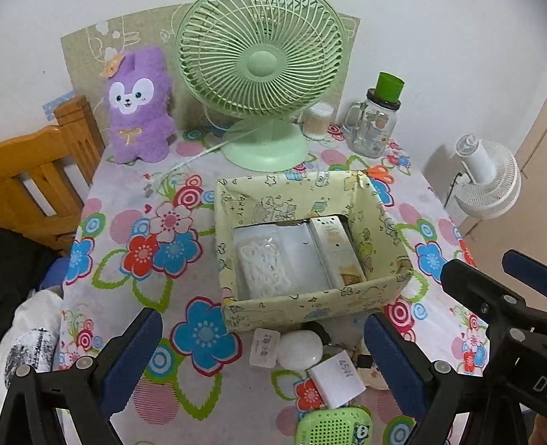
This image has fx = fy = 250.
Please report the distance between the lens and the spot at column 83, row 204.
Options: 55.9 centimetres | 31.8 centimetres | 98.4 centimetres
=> 55.9 centimetres
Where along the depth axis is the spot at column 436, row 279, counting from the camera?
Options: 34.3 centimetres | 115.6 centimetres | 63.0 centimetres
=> 34.3 centimetres
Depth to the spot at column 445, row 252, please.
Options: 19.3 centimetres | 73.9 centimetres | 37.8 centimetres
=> 37.8 centimetres
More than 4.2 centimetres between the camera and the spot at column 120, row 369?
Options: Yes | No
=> Yes
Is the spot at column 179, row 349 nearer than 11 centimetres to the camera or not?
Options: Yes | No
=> No
